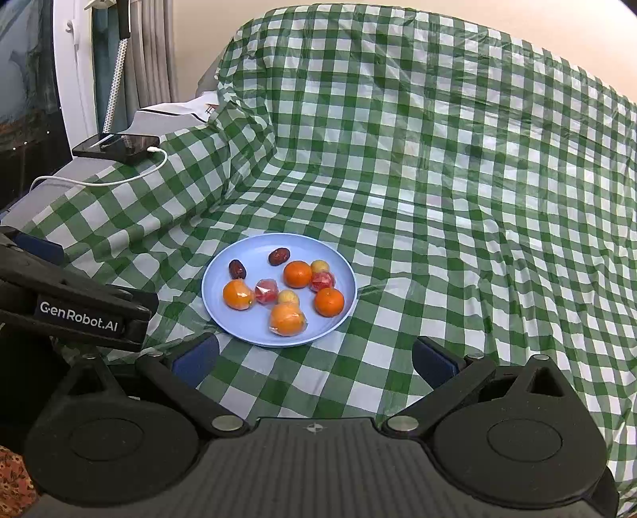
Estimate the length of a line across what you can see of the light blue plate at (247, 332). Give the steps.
Physical span ≈ 19.6 cm
Opposite edges: (201, 290), (357, 290)
Span in pixels = 357 - 201 = 156 px
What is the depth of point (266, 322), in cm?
34.5
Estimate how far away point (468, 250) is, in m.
0.477
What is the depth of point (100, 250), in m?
0.280
